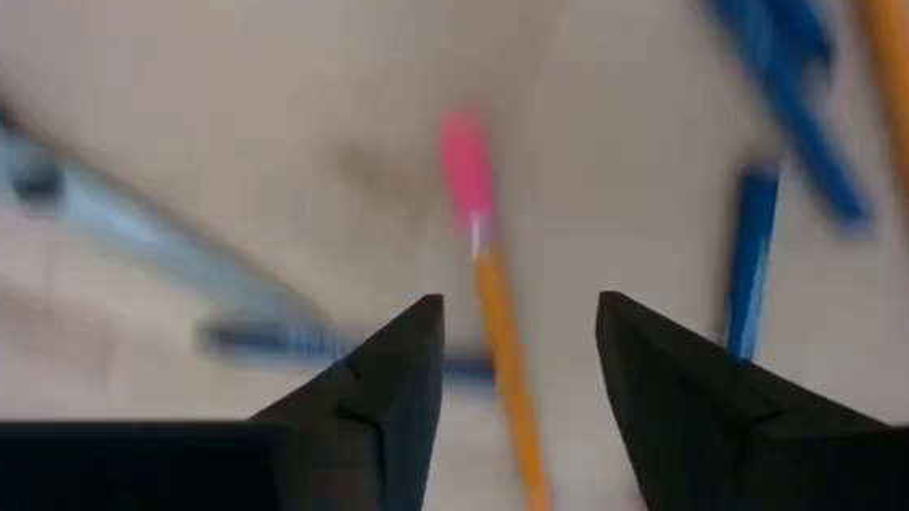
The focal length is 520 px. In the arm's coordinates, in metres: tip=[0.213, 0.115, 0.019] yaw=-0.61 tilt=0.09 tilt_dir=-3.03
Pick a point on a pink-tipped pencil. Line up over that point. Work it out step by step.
Pink-tipped pencil: pixel (491, 294)
Spot straight below the gripper: (517, 245)
Gap right in the picture ≈ -0.007 m
Gap up in the picture ≈ -0.015 m
Picture right, in the arm's axes = (cos(yaw), sin(yaw)) = (cos(-0.61), sin(-0.61)) = (0.820, -0.573)
Picture up, in the arm's axes = (-sin(yaw), cos(yaw)) = (0.573, 0.820)
Move = gap right × picture right + gap up × picture up = -0.007 × (0.820, -0.573) + (-0.015) × (0.573, 0.820) = (-0.014, -0.008) m
Goal = tip + move = (0.213, 0.115) + (-0.014, -0.008) = (0.199, 0.107) m
Distance to move = √((-0.014)² + (-0.008)²) = 0.016 m
Lined up to begin with (within 0.02 m)? 0.016 < 0.02, so yes
